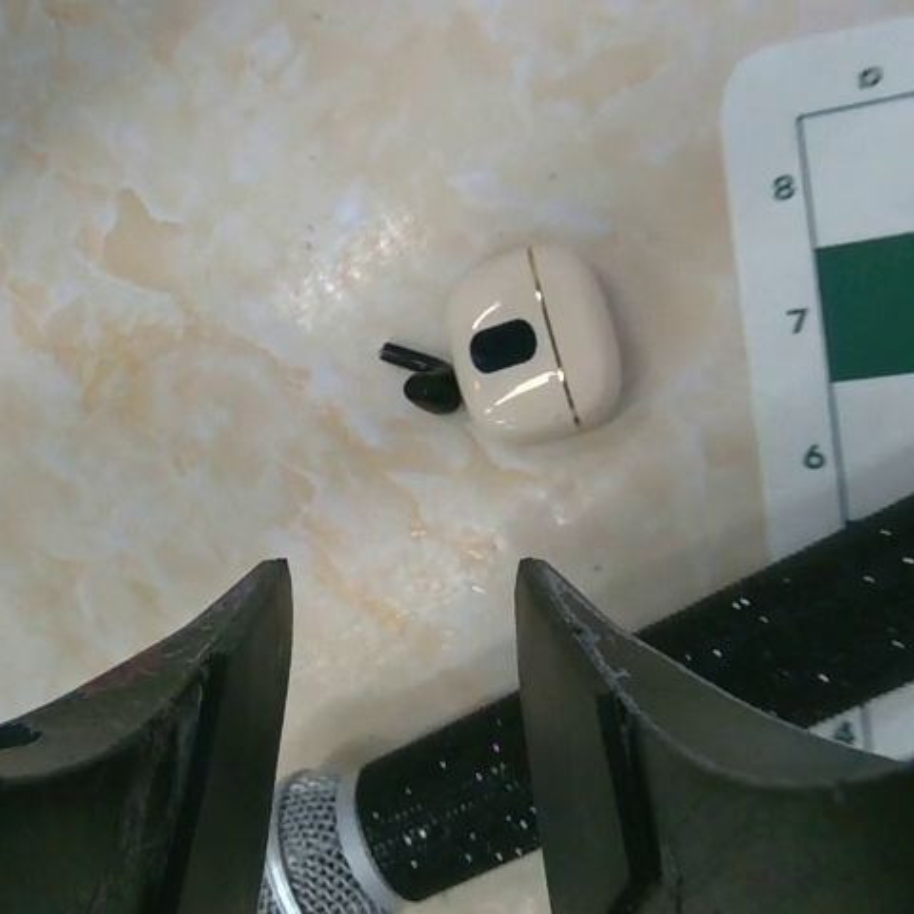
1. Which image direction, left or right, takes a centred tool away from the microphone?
left
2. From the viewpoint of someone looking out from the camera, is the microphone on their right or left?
right
